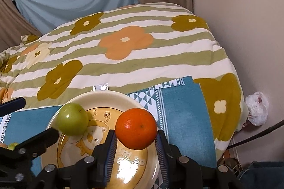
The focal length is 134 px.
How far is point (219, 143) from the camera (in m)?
0.381
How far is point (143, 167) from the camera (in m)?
0.173
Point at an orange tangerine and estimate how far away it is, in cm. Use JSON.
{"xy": [136, 129], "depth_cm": 10.0}
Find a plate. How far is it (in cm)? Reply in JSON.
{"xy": [152, 171], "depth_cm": 14.9}
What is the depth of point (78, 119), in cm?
18.8
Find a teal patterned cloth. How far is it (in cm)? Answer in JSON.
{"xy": [183, 112], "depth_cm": 20.8}
